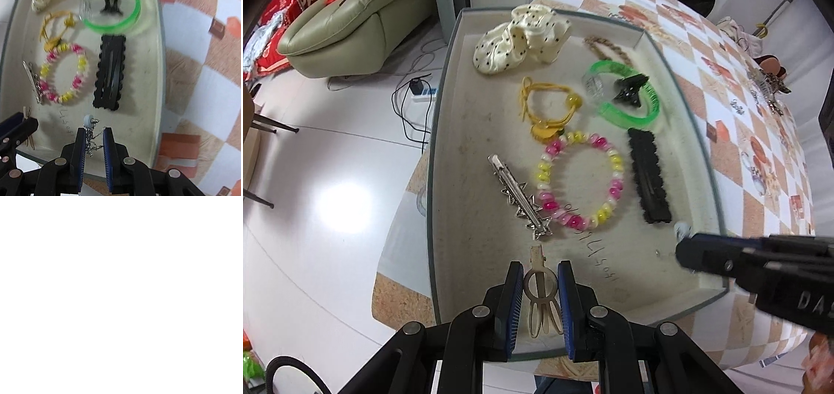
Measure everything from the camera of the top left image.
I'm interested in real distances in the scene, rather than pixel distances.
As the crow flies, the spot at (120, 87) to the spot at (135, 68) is 2.6 cm.
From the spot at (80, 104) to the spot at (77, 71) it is 3.7 cm.
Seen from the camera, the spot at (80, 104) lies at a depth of 16.6 cm.
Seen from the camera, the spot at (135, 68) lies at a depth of 15.7 cm.
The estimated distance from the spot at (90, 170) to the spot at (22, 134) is 8.2 cm.
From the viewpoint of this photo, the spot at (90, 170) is 14.5 cm away.
